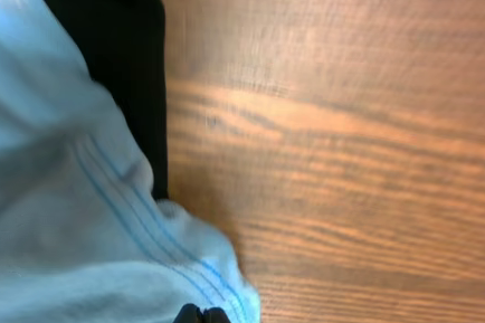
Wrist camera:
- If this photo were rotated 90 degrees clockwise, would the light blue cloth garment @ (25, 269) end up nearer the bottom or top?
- Top.
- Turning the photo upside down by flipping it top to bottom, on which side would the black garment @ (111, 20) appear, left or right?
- Left.
